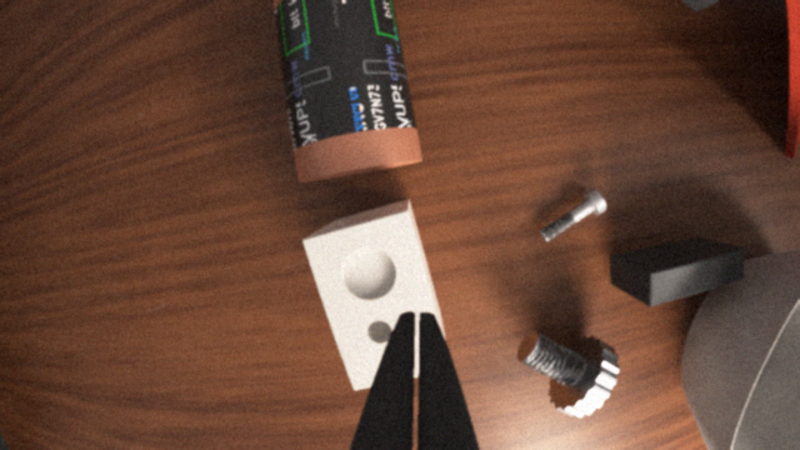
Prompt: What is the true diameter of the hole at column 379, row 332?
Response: 0.010 metres.

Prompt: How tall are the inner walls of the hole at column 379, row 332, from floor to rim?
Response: 0.007 metres.

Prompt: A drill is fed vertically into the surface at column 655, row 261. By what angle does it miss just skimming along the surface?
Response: 0 degrees.

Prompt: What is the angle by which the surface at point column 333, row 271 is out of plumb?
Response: 90 degrees.

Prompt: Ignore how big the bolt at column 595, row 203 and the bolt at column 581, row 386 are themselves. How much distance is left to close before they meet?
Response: 0.050 metres.

